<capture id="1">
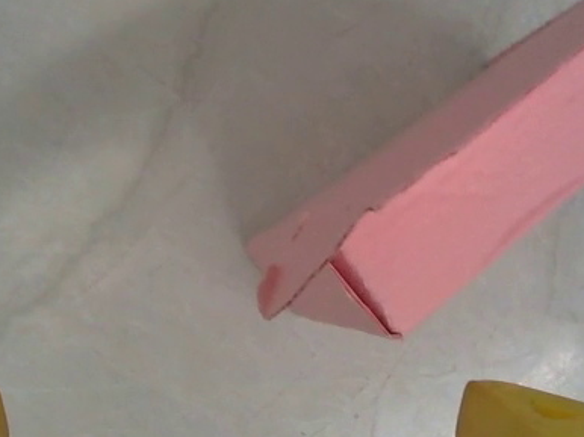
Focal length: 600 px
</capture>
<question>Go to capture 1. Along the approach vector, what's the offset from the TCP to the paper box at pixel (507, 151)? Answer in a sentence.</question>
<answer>Depth-wise, along the approach, the paper box at pixel (507, 151) lies in front of the fingers by 9.4 cm.</answer>
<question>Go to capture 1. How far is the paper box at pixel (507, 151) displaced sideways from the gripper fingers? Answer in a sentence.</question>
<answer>Laterally, the paper box at pixel (507, 151) lies away from the gripper tips by 8.3 cm right.</answer>
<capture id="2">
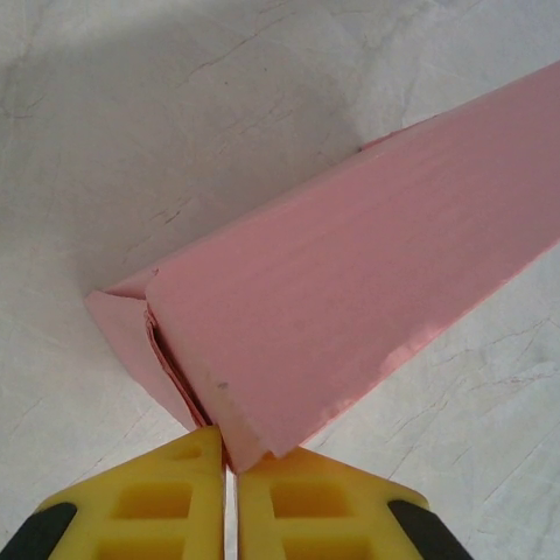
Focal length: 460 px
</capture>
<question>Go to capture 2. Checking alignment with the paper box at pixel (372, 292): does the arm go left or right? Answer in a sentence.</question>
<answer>Horizontally, the paper box at pixel (372, 292) is offset from the gripper to the right.</answer>
